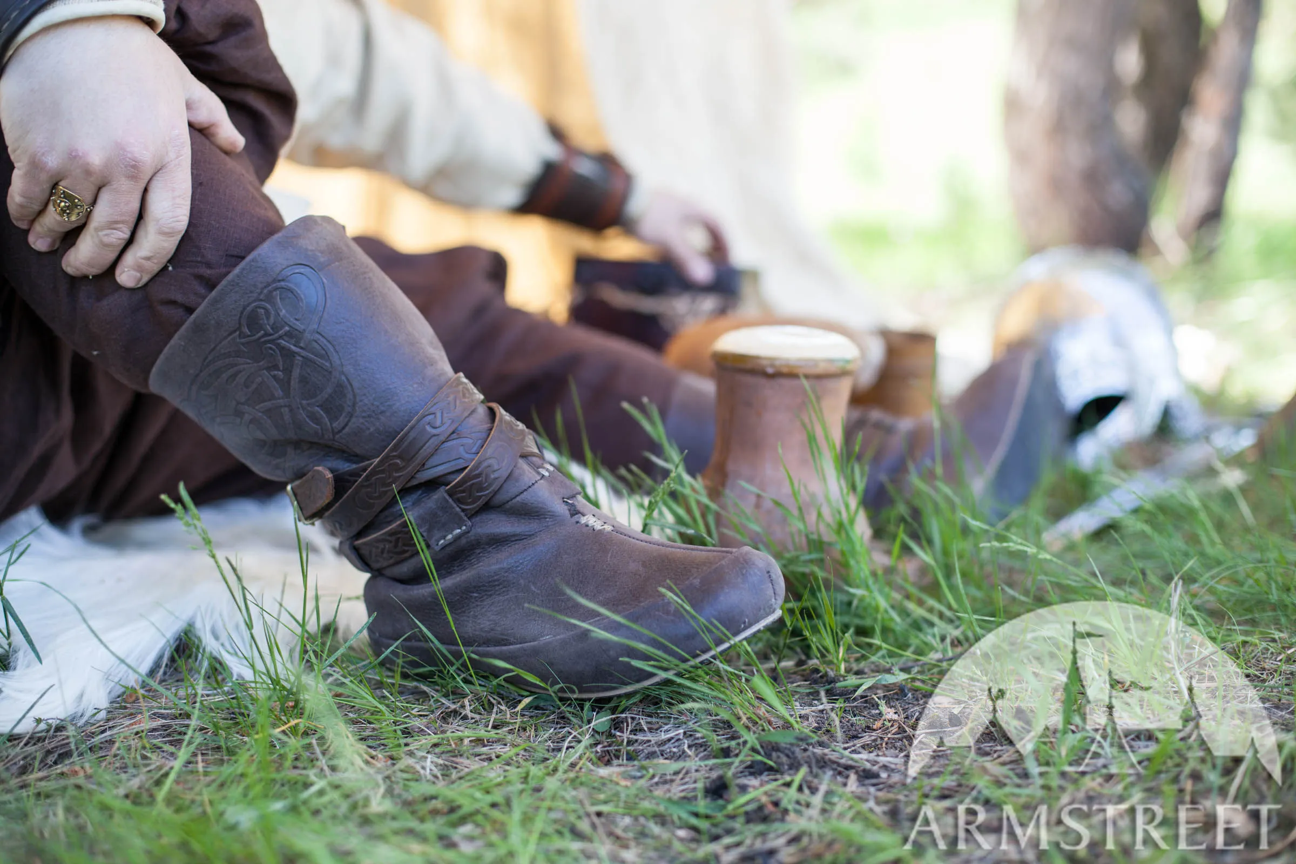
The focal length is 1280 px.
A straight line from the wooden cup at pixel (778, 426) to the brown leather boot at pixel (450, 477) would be 23.6 cm long.
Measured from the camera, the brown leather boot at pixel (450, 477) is 74.6 cm away.
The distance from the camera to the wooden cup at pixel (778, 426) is 86.2 cm.
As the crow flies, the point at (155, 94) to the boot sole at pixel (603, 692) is 41.6 cm.
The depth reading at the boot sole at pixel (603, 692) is 71.9 cm.
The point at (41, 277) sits 75.0 cm from the camera.
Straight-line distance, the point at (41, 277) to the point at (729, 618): 44.7 cm.
